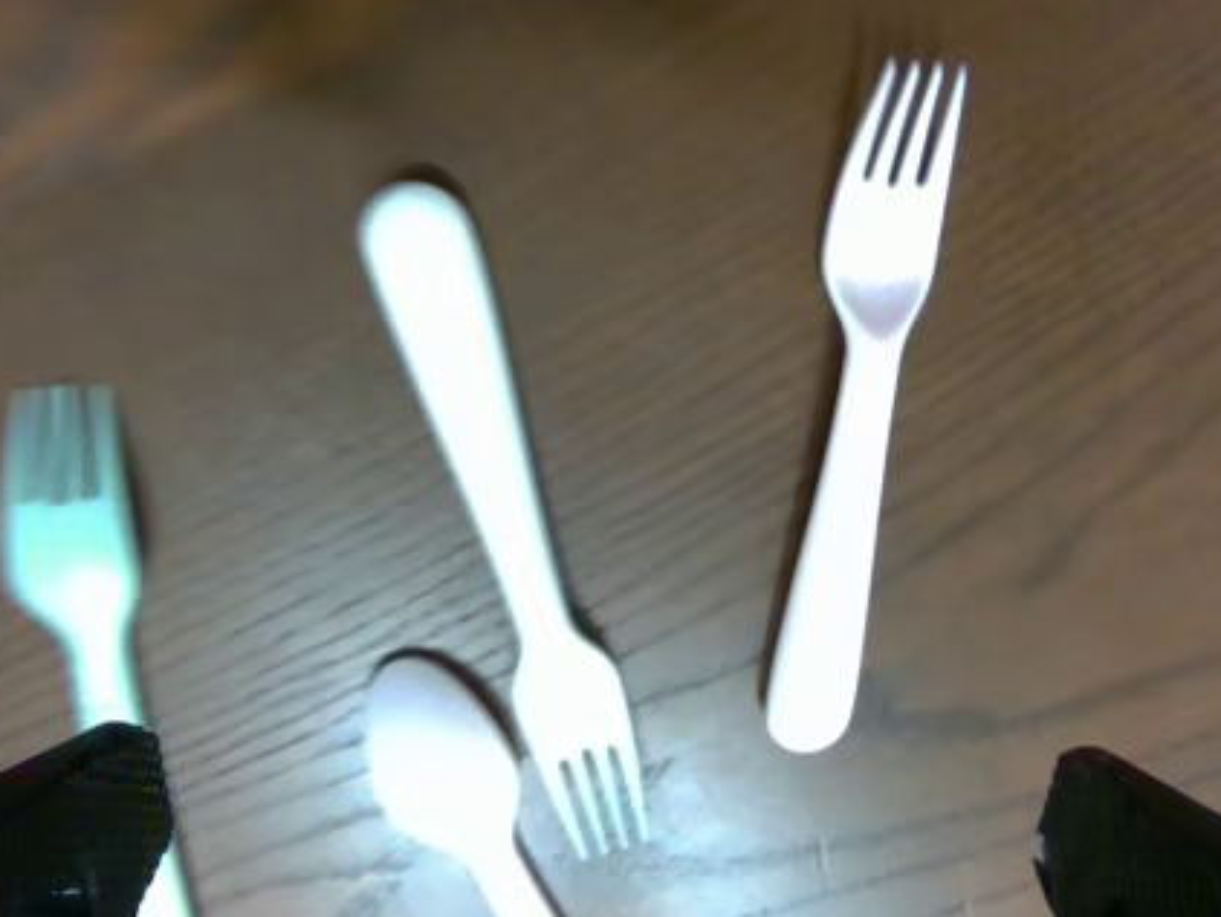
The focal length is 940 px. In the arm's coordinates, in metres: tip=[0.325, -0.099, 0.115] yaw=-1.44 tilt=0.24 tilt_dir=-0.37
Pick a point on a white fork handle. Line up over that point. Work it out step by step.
White fork handle: at (826, 603)
Where the gripper would land: (534, 503)
Error right in the image ~ 0.070 m
Error up in the image ~ -0.026 m
Image right, in the arm's axes = (cos(yaw), sin(yaw)) = (cos(-1.44), sin(-1.44)) = (0.130, -0.991)
Image up, in the arm's axes = (-sin(yaw), cos(yaw)) = (0.991, 0.130)
Move = error right * image right + error up * image up = 0.070 * (0.130, -0.991) + (-0.026) * (0.991, 0.130) = (-0.017, -0.073) m
Target = tip + move = (0.325, -0.099) + (-0.017, -0.073) = (0.308, -0.172) m
Length of the move = sqrt((-0.017)**2 + (-0.073)**2) = 0.075 m
Lined up to begin with (within 0.02 m)? 0.075 >= 0.02, so no
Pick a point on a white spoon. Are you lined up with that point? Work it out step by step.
White spoon: at (441, 756)
Where the gripper would land: (534, 503)
Error right in the image ~ -0.023 m
Error up in the image ~ -0.063 m
Image right, in the arm's axes = (cos(yaw), sin(yaw)) = (cos(-1.44), sin(-1.44)) = (0.130, -0.991)
Image up, in the arm's axes = (-sin(yaw), cos(yaw)) = (0.991, 0.130)
Move = error right * image right + error up * image up = -0.023 * (0.130, -0.991) + (-0.063) * (0.991, 0.130) = (-0.065, 0.015) m
Target = tip + move = (0.325, -0.099) + (-0.065, 0.015) = (0.260, -0.084) m
Length of the move = sqrt((-0.065)**2 + 0.015**2) = 0.067 m
Lined up (within 0.02 m)? 0.067 >= 0.02, so no
